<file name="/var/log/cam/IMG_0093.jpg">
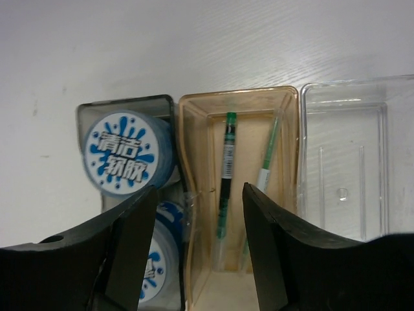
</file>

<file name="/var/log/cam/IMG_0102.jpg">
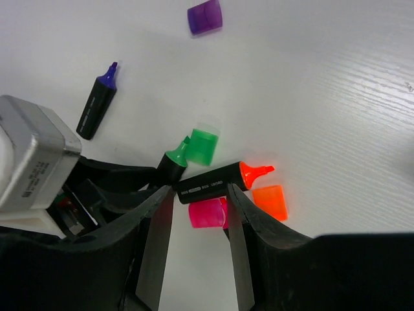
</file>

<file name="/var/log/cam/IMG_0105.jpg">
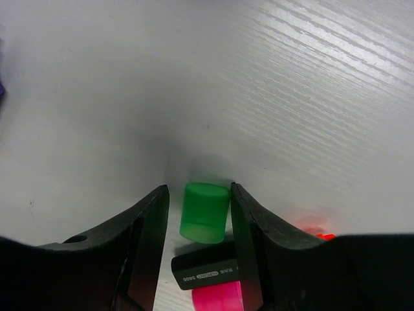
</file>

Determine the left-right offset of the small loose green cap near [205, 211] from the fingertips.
4 mm to the right
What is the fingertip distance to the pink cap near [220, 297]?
roughly 71 mm
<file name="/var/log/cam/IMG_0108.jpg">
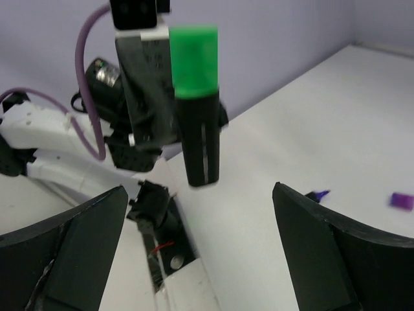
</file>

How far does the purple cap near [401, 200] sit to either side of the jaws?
323 mm to the right
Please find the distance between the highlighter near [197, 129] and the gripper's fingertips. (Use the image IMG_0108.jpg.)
roughly 39 mm
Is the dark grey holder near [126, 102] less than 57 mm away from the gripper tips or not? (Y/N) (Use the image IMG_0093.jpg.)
N
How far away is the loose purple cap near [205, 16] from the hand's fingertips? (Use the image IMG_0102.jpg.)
roughly 174 mm
